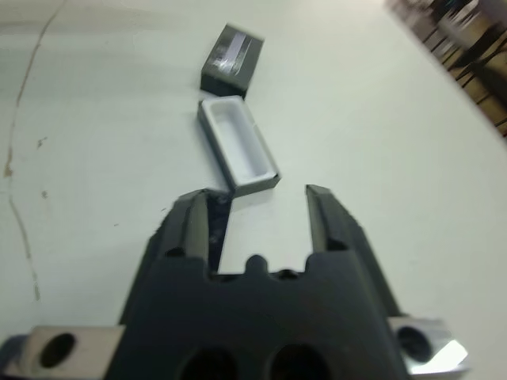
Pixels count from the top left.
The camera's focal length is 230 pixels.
At its longest, the box measures roughly 107 mm.
The box is roughly 51 mm across.
